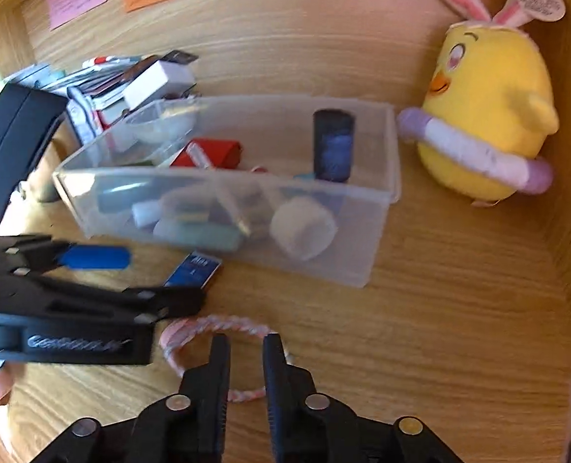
what depth is the spot at pixel (453, 272) at
Tell me briefly. -> 7.7 in.
Say the depth of the spot at pixel (164, 443). Tell me briefly. -> Depth: 2.1 in.
How much depth separates the spot at pixel (31, 114) from the spot at pixel (436, 206)? Tell me briefly. -> by 7.2 in
Estimate the camera's range to the spot at pixel (253, 54). Tell me briefly. -> The camera is 13.8 in from the spot at pixel (253, 54).
How far is the spot at pixel (367, 344) from me, looking through this camera? Tell me briefly. -> Its depth is about 6.3 in.
Estimate the distance from the camera to the spot at pixel (359, 224). Tell me briefly. -> Its depth is about 6.2 in.
Could you work out the distance between the spot at pixel (436, 206) and the spot at pixel (453, 272)? Tell me briefly. -> About 3.2 in apart.
Estimate, in the real 3D scene, the distance from the spot at pixel (31, 114) to the spot at pixel (164, 443). Tell me briefly. -> About 4.4 in.
